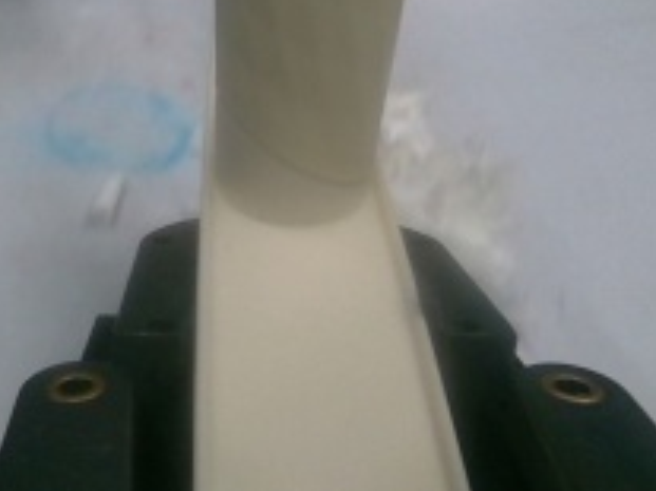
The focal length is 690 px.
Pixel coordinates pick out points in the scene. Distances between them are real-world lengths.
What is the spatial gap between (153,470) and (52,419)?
0.051 feet

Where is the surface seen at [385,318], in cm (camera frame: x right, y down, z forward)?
(0.7, 0.9, 8.9)

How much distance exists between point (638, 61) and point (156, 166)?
0.243 meters

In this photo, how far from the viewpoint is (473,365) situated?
0.083 meters

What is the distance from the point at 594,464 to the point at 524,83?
268 mm

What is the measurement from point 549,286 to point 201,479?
18.7cm

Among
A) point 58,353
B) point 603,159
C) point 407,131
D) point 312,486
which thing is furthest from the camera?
point 603,159

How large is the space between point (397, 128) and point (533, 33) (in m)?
0.114

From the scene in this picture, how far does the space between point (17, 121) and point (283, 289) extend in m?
0.169

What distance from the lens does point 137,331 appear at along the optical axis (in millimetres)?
79

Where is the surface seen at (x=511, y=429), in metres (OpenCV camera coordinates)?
(0.019, 0.019, 0.074)

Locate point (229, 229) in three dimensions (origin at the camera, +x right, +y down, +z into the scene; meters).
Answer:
(-0.014, -0.002, 0.097)

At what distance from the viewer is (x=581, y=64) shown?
1.089ft

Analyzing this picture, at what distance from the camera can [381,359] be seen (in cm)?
8.4

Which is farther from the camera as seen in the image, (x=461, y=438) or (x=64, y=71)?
(x=64, y=71)

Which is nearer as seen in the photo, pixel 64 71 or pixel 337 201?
pixel 337 201

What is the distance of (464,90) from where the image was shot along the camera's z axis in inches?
11.68

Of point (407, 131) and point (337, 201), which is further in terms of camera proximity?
point (407, 131)

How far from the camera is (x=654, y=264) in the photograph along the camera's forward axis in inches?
10.14

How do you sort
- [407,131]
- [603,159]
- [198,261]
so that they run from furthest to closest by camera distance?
[603,159] > [407,131] > [198,261]

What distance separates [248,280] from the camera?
0.298ft

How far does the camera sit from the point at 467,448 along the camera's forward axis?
0.270ft

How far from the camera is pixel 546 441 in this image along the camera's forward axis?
0.067 metres
